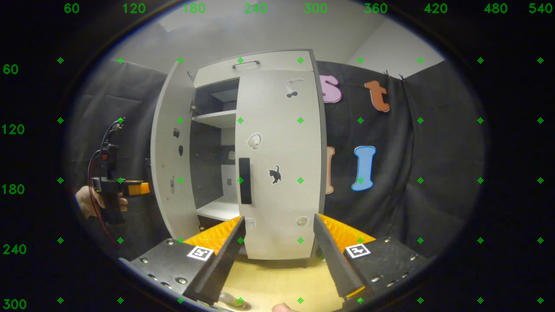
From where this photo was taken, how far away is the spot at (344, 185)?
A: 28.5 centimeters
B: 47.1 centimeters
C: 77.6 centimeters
C: 77.6 centimeters
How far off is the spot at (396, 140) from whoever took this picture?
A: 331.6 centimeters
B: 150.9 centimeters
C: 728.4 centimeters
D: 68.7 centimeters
D: 68.7 centimeters
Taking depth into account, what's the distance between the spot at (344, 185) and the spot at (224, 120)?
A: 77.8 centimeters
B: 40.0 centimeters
A: 77.8 centimeters
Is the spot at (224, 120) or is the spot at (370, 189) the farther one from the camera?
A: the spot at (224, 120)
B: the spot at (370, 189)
B: the spot at (370, 189)
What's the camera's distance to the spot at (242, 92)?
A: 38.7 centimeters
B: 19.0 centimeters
A: 38.7 centimeters
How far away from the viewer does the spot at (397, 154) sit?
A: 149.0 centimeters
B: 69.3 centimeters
B: 69.3 centimeters
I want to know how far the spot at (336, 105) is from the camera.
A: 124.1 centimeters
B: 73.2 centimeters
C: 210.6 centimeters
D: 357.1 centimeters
B: 73.2 centimeters
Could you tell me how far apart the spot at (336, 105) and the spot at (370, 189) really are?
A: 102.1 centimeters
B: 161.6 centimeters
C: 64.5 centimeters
C: 64.5 centimeters
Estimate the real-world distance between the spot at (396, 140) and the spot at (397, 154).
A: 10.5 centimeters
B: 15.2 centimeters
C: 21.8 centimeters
A: 10.5 centimeters
